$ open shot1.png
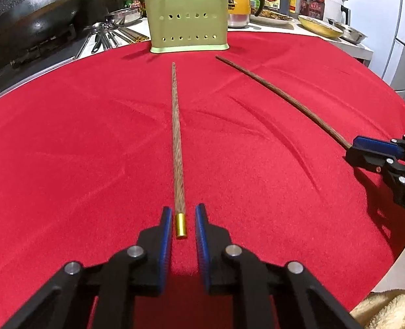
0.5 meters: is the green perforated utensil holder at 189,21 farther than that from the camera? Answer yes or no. no
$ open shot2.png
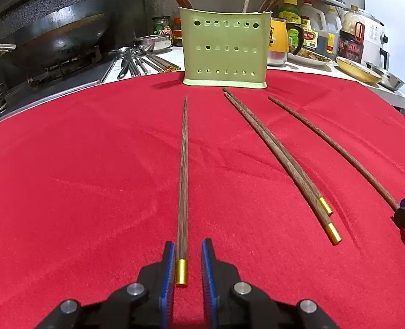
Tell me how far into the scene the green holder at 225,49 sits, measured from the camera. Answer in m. 0.302
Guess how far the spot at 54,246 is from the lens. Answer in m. 0.124
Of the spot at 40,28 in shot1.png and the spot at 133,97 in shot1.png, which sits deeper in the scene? spot at 40,28 in shot1.png
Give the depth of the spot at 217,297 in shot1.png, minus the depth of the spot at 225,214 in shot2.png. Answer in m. -0.049
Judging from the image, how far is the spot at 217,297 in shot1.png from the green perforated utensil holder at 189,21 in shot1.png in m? 0.355
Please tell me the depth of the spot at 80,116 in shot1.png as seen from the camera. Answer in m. 0.201
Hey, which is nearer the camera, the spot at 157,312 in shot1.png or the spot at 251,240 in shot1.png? spot at 157,312 in shot1.png
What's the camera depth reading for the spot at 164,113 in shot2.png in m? 0.266
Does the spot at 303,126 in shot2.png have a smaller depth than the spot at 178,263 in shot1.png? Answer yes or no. no
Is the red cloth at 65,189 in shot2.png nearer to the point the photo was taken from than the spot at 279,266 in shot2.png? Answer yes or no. no
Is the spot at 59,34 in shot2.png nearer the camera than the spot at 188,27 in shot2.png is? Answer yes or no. no
